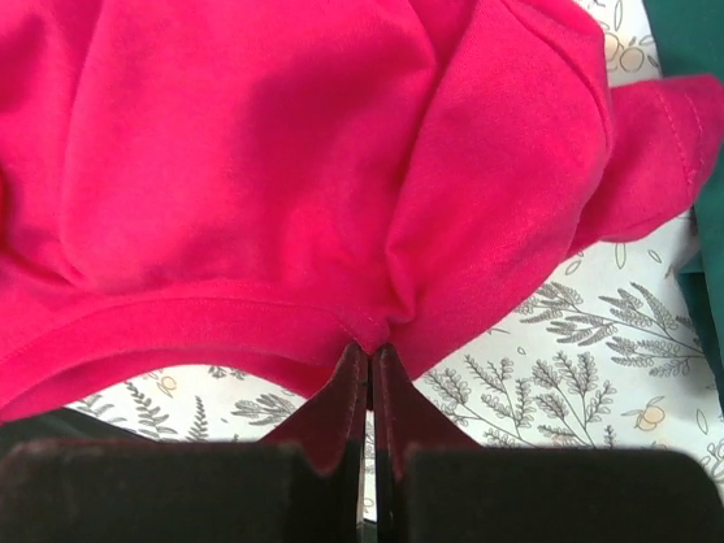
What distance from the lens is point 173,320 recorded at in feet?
0.644

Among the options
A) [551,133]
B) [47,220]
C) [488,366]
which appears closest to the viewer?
[551,133]

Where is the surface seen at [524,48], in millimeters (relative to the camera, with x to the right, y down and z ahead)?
(46, -63, 145)

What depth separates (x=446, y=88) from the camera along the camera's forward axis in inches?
5.85

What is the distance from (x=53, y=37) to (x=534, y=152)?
150 millimetres

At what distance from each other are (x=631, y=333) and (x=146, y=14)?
0.215 metres

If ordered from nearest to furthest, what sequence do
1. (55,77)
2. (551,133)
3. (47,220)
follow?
(551,133) → (55,77) → (47,220)

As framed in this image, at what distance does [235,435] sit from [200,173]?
15.2 centimetres

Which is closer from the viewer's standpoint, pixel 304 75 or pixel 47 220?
pixel 304 75

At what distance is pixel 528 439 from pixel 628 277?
0.090 meters

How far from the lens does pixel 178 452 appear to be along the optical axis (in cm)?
3.4

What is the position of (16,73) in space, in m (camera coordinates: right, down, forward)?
(-0.112, -0.064, 0.169)

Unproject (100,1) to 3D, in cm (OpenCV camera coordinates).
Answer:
(-7.9, -8.1, 15.8)

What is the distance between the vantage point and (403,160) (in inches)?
6.45

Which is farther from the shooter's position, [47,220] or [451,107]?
[47,220]

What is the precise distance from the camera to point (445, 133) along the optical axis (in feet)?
0.498

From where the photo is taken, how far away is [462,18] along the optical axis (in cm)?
14.7

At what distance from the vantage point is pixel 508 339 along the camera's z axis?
0.737ft

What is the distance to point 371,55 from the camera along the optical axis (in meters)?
0.147

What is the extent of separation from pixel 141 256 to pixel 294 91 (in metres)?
0.081

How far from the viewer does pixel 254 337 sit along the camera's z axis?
18.2 cm

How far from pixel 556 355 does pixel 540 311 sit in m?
0.023

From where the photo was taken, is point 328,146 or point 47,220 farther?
point 47,220
